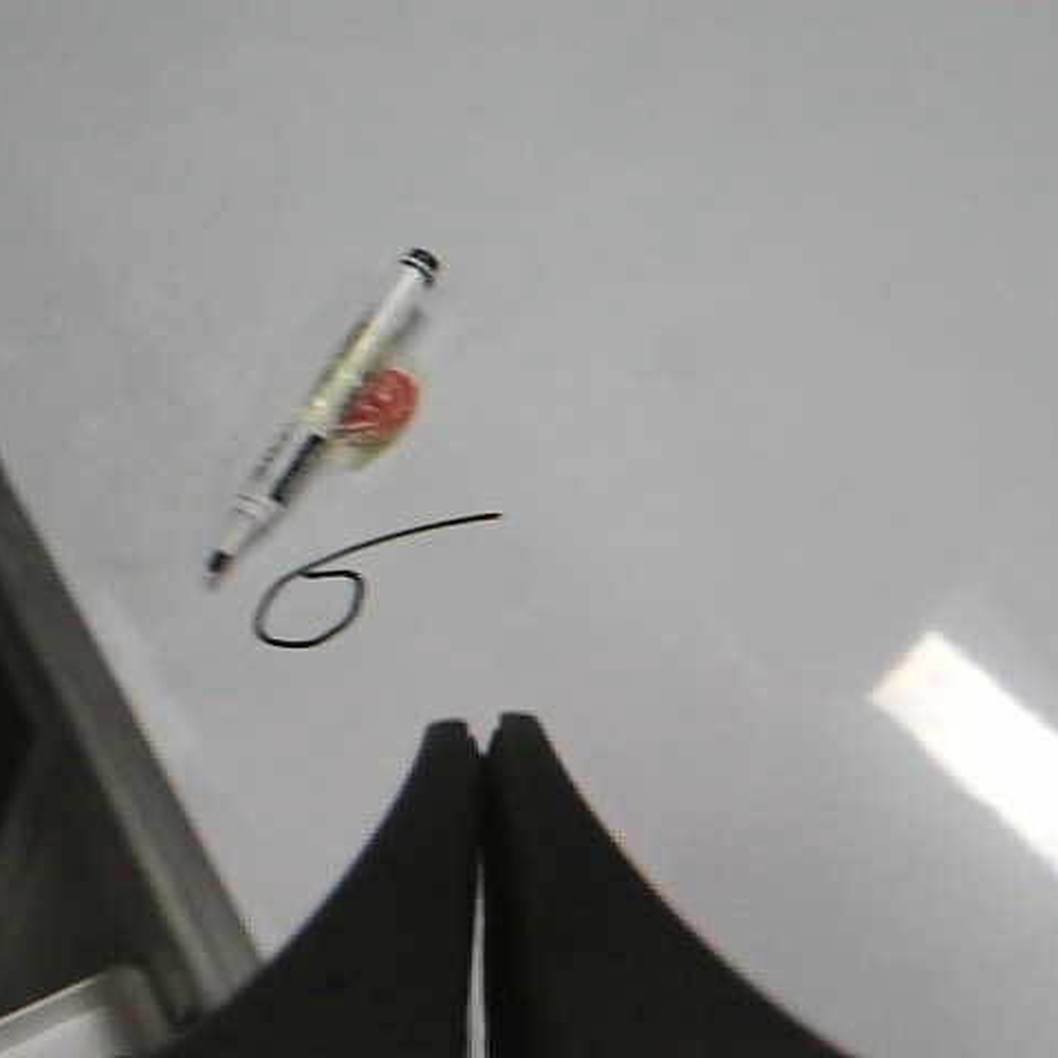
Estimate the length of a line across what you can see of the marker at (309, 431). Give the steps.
Real size ≈ 14.7 cm
Edges: (212, 571), (432, 254)
Size in pixels = √((432 − 212)² + (571 − 254)²) = 386 px
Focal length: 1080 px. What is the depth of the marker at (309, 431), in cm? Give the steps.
Depth = focal length × real size / size in pixels = 1080 × 14.7 / 386 = 41.1 cm
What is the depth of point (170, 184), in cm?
47.8
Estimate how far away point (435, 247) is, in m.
0.425
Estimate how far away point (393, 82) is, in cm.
47.1
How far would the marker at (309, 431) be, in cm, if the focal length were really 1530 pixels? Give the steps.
Depth = focal length × real size / size in pixels = 1530 × 14.7 / 386 = 58.3 cm
